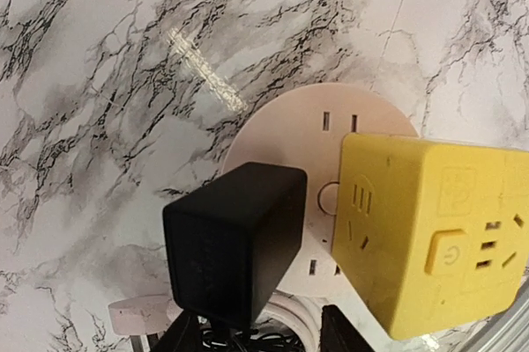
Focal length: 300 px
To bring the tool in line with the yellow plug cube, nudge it right.
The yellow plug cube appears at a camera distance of 6.7 centimeters.
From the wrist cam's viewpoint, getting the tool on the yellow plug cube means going up.
